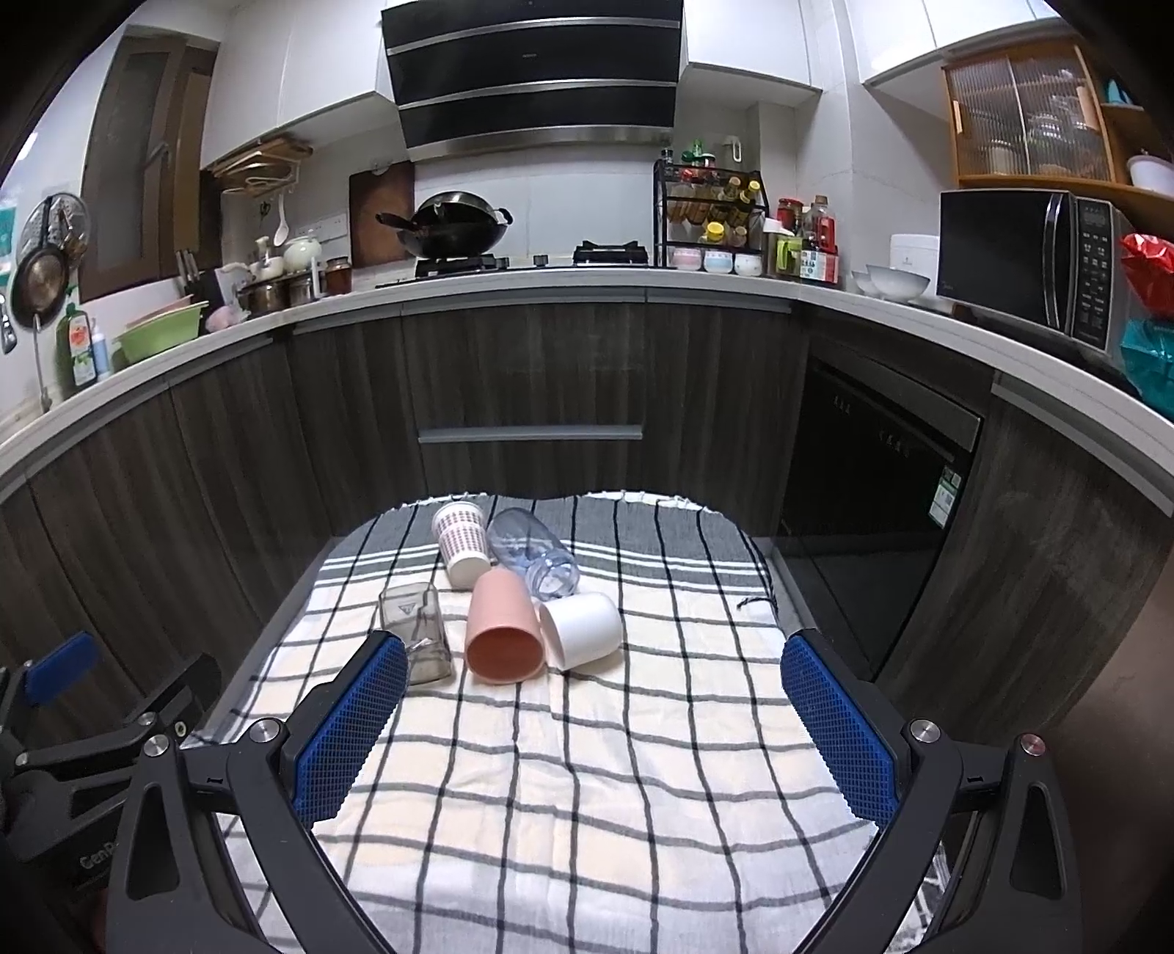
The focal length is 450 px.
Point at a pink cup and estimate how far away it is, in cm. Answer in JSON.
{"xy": [503, 634], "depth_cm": 39.9}
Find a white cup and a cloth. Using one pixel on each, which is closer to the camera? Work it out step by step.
White cup: at (585, 627), depth ~ 40.4 cm
Cloth: at (650, 800), depth ~ 29.6 cm
Depths: 29.6 < 40.4
Closer: cloth
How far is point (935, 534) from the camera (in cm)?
55.0
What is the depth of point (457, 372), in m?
1.066
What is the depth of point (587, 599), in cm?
42.6
